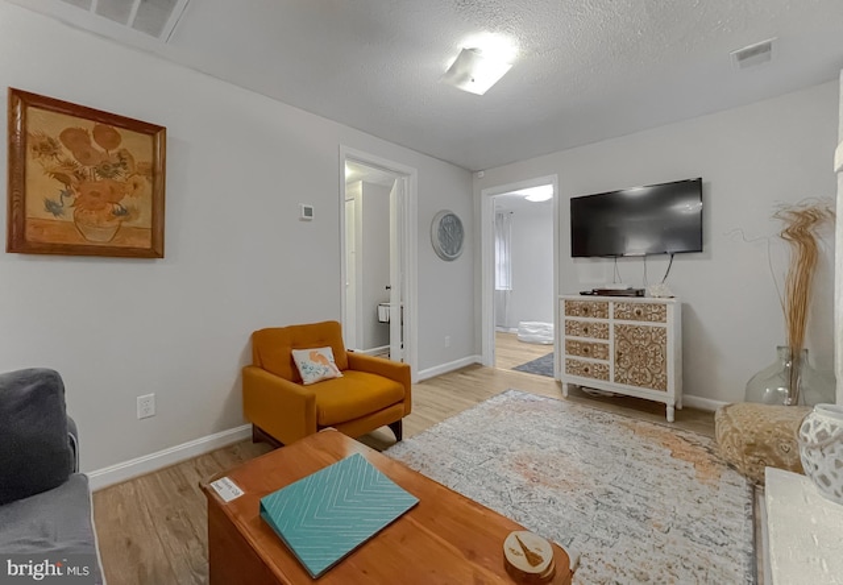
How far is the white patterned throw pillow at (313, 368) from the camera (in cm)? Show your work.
Opposite edges: (296, 367), (334, 358)
Actual size ≈ 26.9 cm
Size in the image = √((334 − 296)² + (367 − 358)²) = 39 px
Focal length ≈ 360 px
Distance from the camera = focal length × actual size ÷ size in the image = 360 × 26.9 ÷ 39 = 248.3 cm
